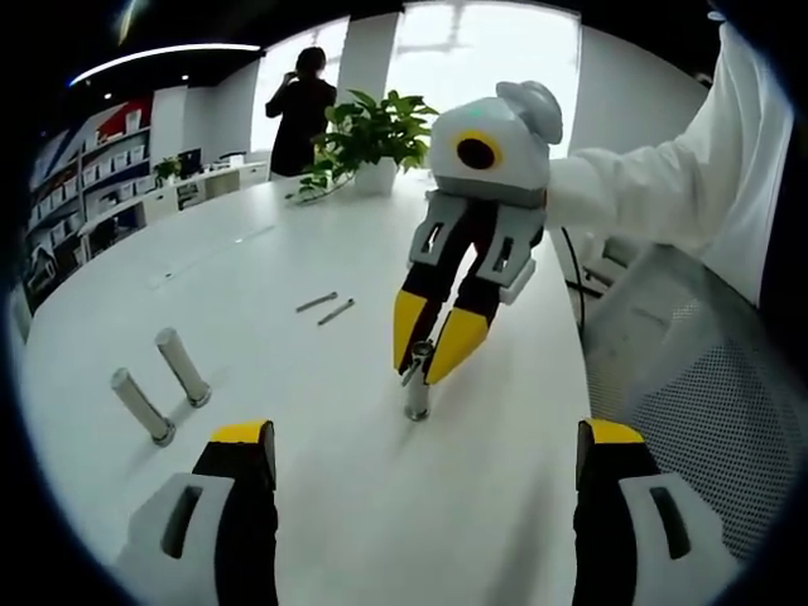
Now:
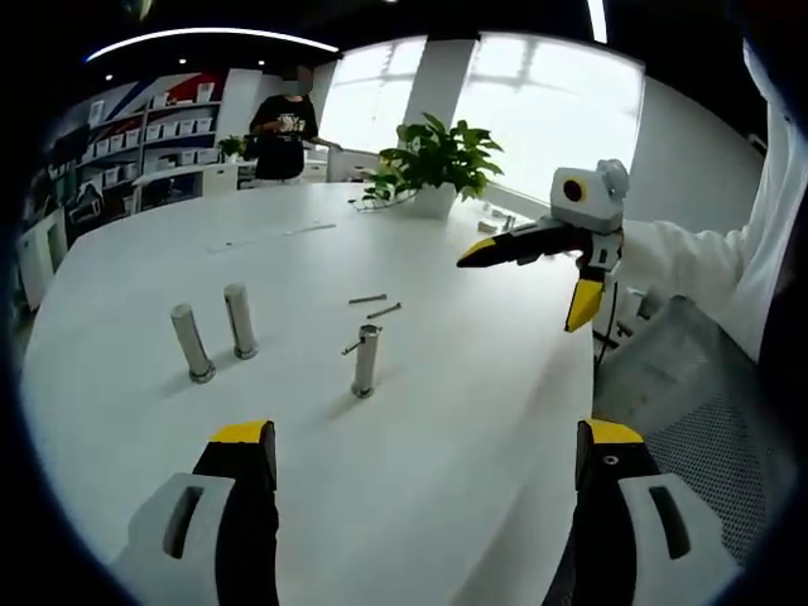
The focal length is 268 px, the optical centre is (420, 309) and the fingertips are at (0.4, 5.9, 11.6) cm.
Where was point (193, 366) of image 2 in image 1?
[153, 431]
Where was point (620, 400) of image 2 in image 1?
[612, 359]
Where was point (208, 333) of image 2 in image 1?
[157, 392]
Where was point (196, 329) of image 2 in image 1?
[140, 392]
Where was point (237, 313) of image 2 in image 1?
[176, 361]
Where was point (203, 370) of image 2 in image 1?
[163, 432]
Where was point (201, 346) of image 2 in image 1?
[152, 408]
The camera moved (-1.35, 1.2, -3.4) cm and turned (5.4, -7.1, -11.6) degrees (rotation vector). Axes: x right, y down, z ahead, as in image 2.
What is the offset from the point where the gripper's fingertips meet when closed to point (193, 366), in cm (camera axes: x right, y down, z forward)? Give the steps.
In image 1: (153, 431)
Lens distortion: too large to triangulate
Depth by eye: about 15.4 cm
Right of the camera: about -18.3 cm
Down from the camera: about 4.6 cm
From the fingertips = (right, down, depth) - fingertips = (-18.3, 4.6, 15.4) - (0.4, 5.9, 11.6) = (-18.7, -1.3, 3.8) cm
Would the fingertips close on that exact spot? no
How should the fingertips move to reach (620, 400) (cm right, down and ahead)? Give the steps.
In image 1: (612, 359)
Lens distortion: too large to triangulate
Depth by eye: about 23.5 cm
Right of the camera: about 23.3 cm
Down from the camera: about 10.7 cm
From the fingertips = (right, down, depth) - fingertips = (23.3, 10.7, 23.5) - (0.4, 5.9, 11.6) = (22.9, 4.8, 11.9) cm
Would the fingertips close on that exact spot? no
